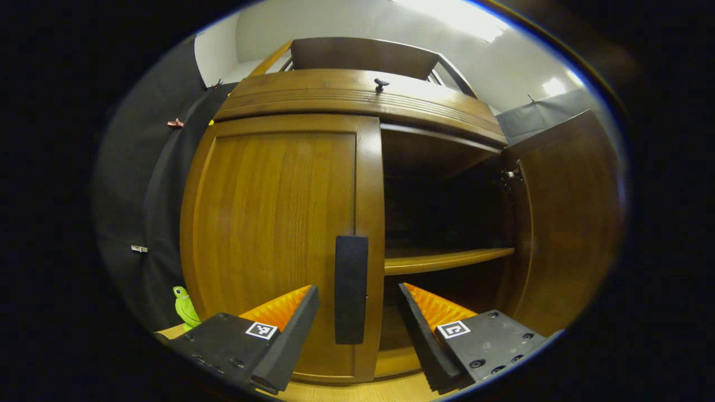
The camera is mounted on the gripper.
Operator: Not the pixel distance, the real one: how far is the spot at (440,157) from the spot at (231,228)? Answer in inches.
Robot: My estimate is 14.8 inches.
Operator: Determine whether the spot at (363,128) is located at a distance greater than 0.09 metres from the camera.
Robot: yes
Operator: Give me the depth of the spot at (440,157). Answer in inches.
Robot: It's 12.6 inches away.
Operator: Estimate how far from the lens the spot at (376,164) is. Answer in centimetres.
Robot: 19.7 centimetres from the camera.
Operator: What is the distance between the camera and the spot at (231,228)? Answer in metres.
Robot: The camera is 0.171 metres from the spot at (231,228).
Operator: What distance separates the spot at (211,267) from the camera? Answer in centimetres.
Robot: 15.6 centimetres or so.
